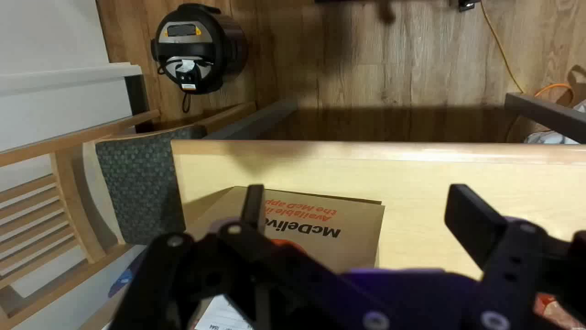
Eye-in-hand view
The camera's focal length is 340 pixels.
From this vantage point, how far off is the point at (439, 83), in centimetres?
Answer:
123.6
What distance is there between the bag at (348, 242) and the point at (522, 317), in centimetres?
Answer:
43.1
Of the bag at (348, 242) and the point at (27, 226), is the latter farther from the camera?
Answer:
yes
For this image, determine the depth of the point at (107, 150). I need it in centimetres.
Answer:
113.9
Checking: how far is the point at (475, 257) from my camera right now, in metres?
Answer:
0.136
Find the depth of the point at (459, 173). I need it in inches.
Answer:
21.8
